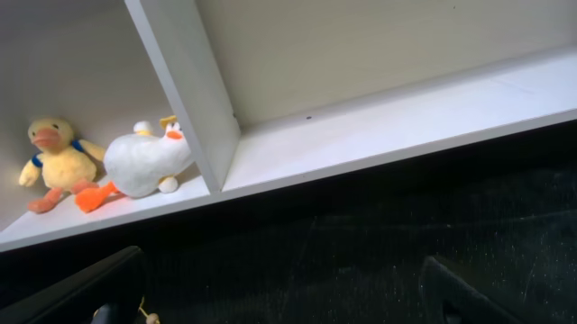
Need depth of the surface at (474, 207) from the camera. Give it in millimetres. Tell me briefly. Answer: About 326 mm from the camera.
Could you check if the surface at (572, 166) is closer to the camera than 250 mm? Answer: Nope.
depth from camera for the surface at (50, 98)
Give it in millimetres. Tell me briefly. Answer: About 426 mm from the camera.
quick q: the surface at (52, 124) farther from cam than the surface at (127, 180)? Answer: Yep.
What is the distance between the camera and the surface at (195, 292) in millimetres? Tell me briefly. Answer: Approximately 326 mm.
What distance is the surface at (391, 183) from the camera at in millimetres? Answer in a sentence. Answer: It's roughly 403 mm from the lens.
